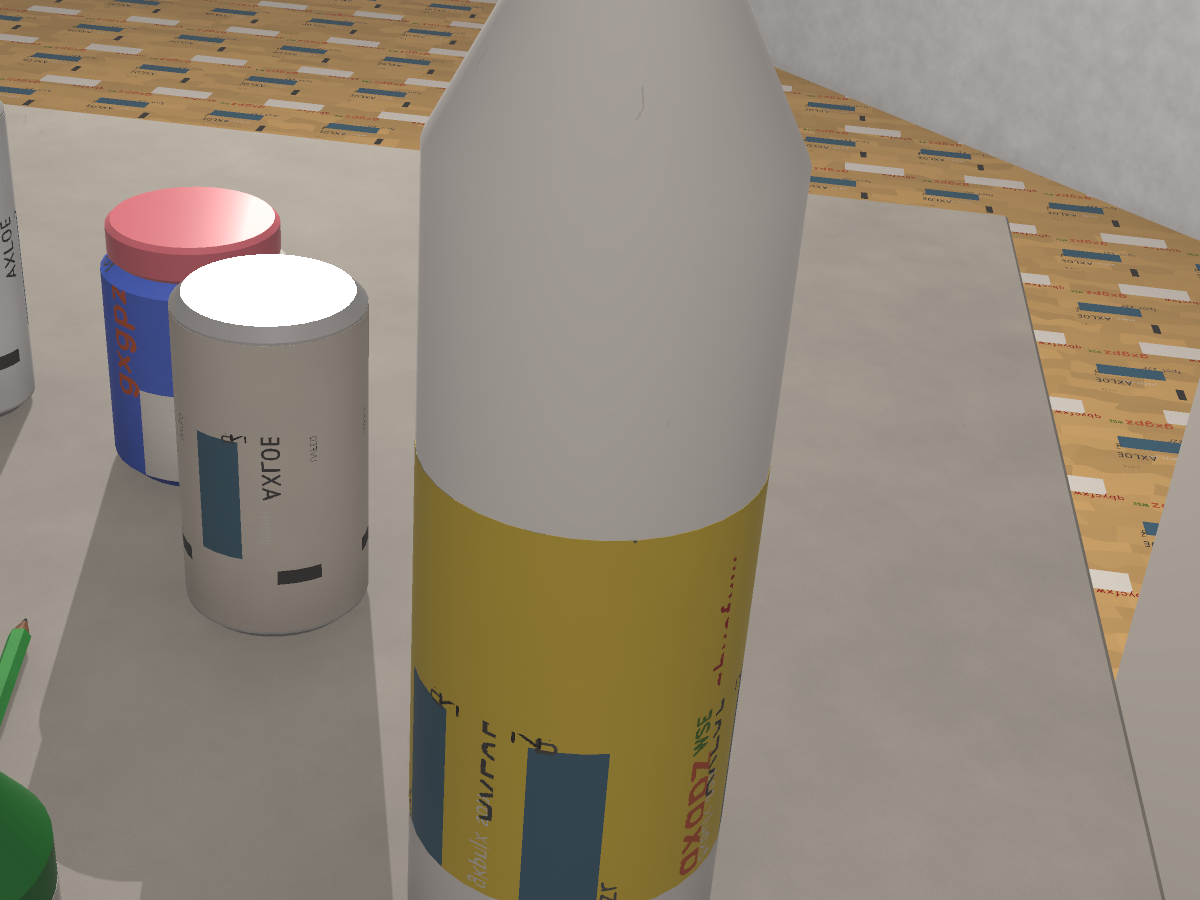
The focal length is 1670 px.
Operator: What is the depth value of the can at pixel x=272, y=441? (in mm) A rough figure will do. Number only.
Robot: 549
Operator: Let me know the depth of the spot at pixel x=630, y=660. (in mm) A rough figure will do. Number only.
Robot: 394
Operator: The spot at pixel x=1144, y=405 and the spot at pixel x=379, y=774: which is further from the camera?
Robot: spot at pixel x=1144, y=405
